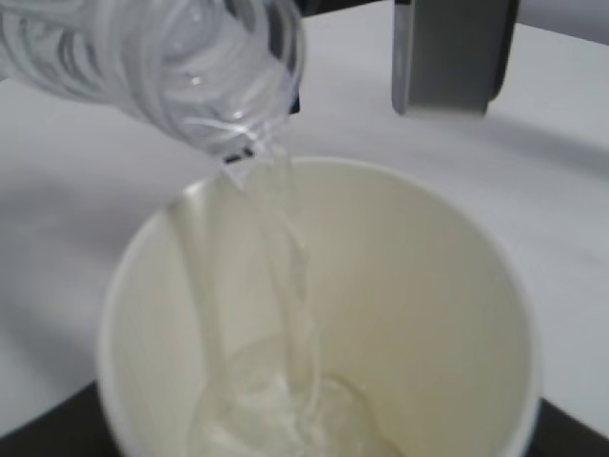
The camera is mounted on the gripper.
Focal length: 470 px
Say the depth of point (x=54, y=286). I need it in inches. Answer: 9.8 inches
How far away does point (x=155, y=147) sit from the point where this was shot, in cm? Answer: 35.2 centimeters
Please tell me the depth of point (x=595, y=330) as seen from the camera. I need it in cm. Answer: 24.9 centimeters
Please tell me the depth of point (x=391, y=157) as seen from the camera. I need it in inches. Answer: 14.2 inches
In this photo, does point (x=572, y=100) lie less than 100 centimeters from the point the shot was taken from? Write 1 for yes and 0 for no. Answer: 1
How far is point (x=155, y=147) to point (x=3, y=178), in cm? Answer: 10.0 centimeters
